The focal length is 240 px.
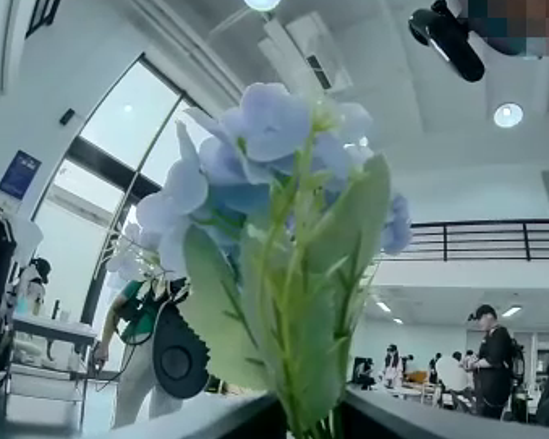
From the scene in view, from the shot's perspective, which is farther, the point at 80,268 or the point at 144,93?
the point at 144,93

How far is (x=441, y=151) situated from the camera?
479.0cm

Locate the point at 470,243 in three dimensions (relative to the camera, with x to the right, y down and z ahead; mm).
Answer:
(3543, 301, 3647)

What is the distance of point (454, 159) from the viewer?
14.894ft

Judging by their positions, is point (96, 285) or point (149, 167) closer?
point (96, 285)

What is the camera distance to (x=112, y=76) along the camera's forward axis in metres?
2.924

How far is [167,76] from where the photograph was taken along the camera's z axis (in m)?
3.792

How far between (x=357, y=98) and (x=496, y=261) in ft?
13.759

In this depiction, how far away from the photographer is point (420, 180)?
4813 millimetres

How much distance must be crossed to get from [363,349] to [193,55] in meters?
8.062

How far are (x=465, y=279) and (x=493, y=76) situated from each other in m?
3.949

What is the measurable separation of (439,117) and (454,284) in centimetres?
363.5

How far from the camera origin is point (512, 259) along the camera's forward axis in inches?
118.87

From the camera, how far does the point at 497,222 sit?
11.254 ft

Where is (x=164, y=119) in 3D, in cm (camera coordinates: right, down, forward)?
(-169.3, -158.1, 368.7)

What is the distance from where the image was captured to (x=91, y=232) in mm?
2711

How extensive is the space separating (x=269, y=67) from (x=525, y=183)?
5.447 m

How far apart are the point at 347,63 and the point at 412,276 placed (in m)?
4.201

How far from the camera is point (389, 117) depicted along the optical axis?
5.049m

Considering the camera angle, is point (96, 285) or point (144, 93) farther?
point (144, 93)

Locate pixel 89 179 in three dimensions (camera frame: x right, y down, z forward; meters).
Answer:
(-2.285, -0.582, 2.783)

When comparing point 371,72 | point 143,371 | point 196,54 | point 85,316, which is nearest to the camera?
point 143,371

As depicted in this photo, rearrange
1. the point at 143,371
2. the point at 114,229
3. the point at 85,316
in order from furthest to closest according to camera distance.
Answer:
1. the point at 114,229
2. the point at 85,316
3. the point at 143,371
